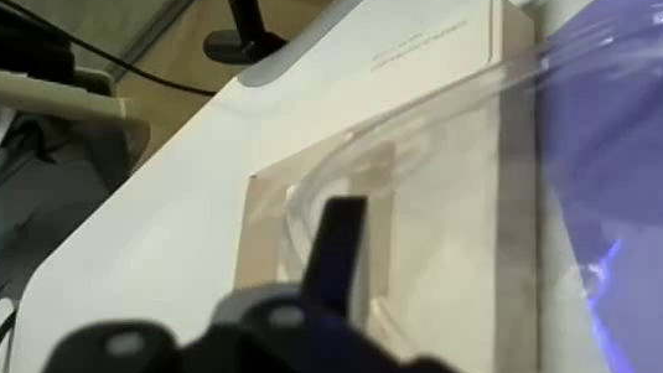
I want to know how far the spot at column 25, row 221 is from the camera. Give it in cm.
The camera is 130.0 centimetres from the spot at column 25, row 221.
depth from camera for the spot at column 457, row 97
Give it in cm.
About 38.1 centimetres.
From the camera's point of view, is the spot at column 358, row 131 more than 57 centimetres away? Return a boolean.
false
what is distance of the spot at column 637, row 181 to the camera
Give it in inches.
Maybe 12.4 inches.
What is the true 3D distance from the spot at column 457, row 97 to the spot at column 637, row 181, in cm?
Best guess: 9.3 centimetres.
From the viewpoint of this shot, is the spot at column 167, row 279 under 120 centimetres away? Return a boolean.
true
